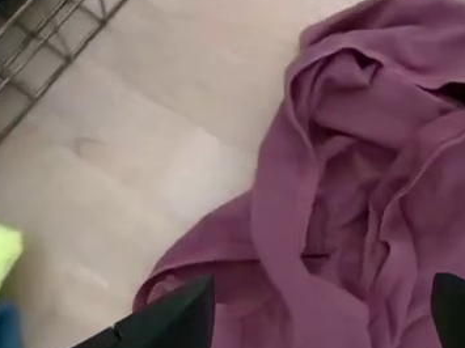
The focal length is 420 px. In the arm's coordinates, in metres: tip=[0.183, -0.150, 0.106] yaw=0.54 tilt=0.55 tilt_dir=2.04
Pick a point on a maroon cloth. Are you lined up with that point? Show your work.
Maroon cloth: at (384, 177)
Going straight down, the gripper lands at: (299, 293)
Gap right in the picture: about 0.043 m
Gap up in the picture: about 0.056 m
Picture right, in the arm's axes = (cos(yaw), sin(yaw)) = (cos(0.54), sin(0.54)) = (0.858, 0.514)
Picture up, in the arm's axes = (-sin(yaw), cos(yaw)) = (-0.514, 0.858)
Move = gap right * picture right + gap up * picture up = 0.043 * (0.858, 0.514) + 0.056 * (-0.514, 0.858) = (0.008, 0.070) m
New position = tip + move = (0.183, -0.150) + (0.008, 0.070) = (0.191, -0.080) m
Distance to move = sqrt(0.008^2 + 0.070^2) = 0.070 m
Lined up (within 0.02 m)? 0.070 >= 0.02, so no
